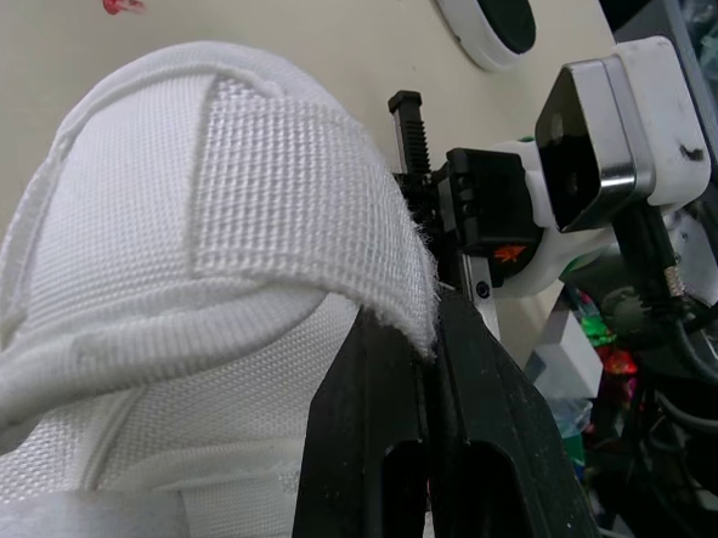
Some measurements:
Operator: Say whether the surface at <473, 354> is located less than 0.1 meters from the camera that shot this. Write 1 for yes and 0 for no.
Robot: 1
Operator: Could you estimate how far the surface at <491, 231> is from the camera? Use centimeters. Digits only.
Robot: 16.1
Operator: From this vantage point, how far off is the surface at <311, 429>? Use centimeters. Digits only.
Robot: 6.4
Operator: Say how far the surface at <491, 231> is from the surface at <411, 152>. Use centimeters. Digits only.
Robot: 5.5
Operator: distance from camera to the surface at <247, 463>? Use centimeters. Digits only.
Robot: 11.5
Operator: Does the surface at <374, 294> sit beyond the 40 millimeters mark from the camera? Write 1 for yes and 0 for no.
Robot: 1
